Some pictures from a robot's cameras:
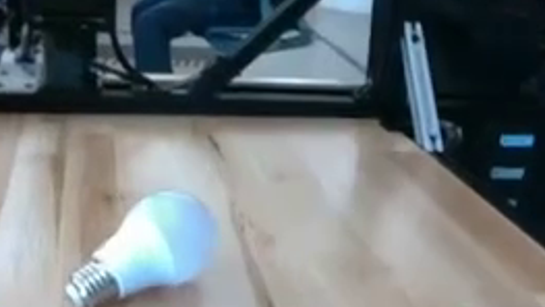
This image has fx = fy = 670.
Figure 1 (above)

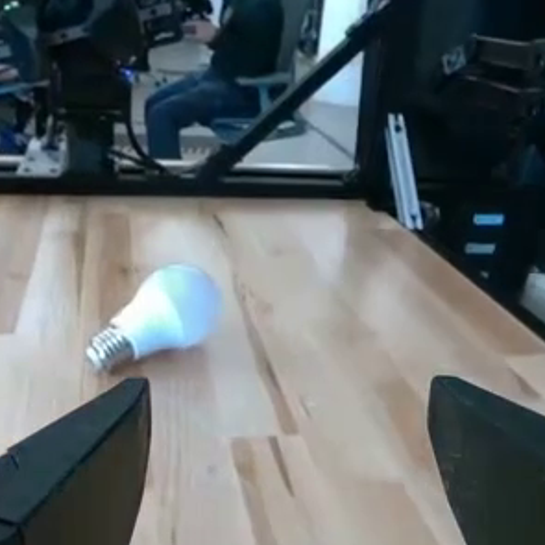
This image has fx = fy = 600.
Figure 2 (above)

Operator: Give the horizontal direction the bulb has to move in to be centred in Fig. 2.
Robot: right
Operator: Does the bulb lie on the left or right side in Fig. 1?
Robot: left
